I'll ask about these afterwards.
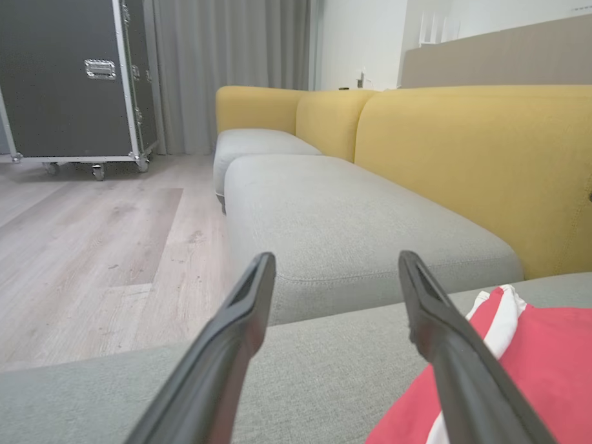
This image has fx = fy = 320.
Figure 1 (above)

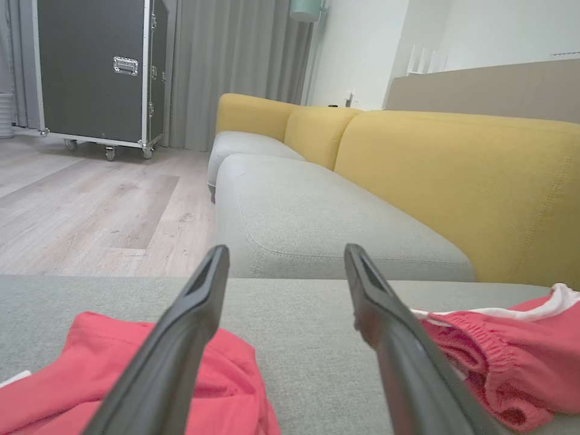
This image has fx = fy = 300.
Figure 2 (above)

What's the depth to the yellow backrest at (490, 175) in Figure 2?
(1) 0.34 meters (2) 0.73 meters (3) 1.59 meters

2

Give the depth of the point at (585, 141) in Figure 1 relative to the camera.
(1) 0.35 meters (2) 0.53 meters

2

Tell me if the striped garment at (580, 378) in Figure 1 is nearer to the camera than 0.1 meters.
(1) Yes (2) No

2

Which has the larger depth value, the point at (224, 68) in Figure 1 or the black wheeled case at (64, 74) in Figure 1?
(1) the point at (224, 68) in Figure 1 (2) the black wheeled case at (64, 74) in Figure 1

1

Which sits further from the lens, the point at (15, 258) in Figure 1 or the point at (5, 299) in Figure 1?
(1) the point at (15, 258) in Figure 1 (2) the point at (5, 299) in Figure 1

1

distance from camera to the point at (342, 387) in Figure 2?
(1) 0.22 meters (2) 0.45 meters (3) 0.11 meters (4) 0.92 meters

1

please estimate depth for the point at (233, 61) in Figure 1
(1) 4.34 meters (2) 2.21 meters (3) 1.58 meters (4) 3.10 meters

4

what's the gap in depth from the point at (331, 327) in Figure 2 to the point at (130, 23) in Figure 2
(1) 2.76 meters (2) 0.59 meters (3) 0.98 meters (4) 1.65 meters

4

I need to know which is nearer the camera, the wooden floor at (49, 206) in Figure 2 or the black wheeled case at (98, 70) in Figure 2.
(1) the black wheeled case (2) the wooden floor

2

